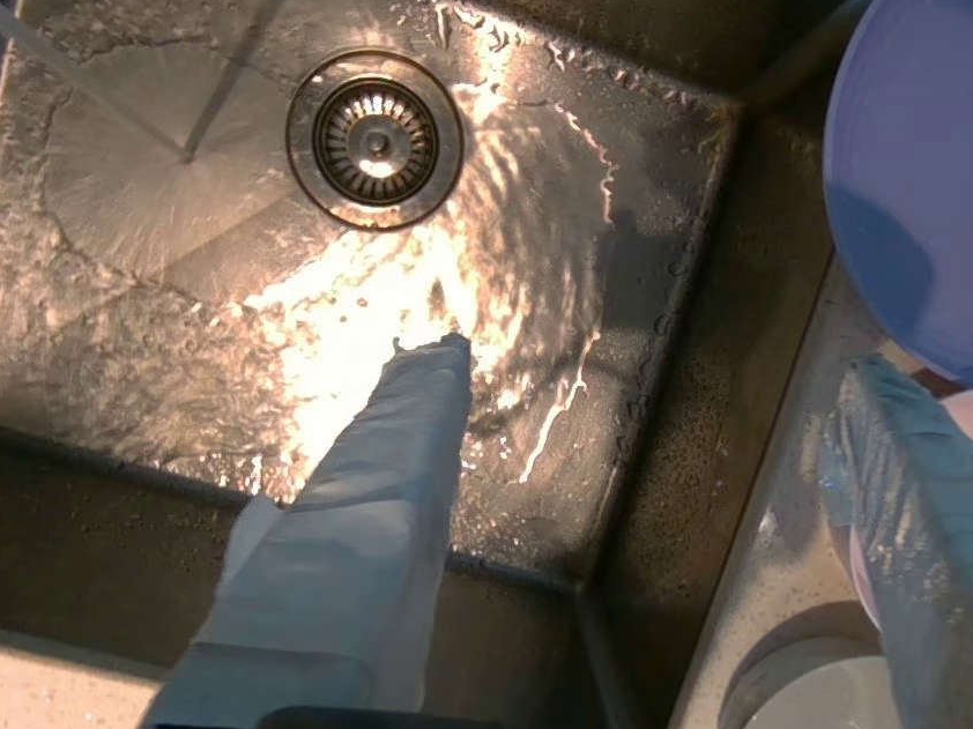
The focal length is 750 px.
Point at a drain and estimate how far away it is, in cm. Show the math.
Pixel: (373, 117)
Edges: (374, 52), (374, 228)
Apparent size = 228 - 52 = 176 px
True size ≈ 12.0 cm
Depth = focal length × true size / apparent size = 750 × 12.0 / 176 = 51.1 cm
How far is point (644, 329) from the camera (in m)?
0.57
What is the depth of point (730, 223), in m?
0.52
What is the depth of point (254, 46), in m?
0.50
